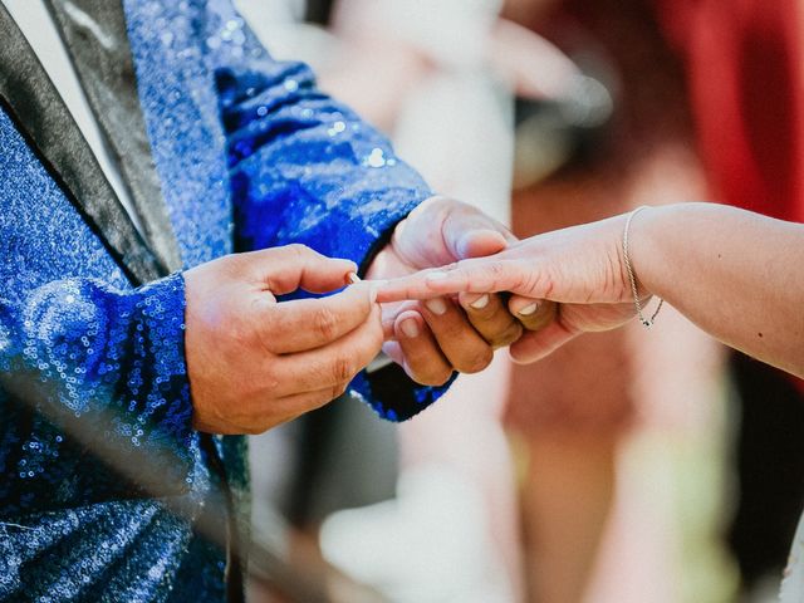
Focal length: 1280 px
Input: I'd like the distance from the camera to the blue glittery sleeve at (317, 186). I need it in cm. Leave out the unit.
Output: 78.7
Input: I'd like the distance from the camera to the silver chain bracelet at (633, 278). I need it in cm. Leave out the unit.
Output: 71.7
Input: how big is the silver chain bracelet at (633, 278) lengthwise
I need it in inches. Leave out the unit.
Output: 2.6
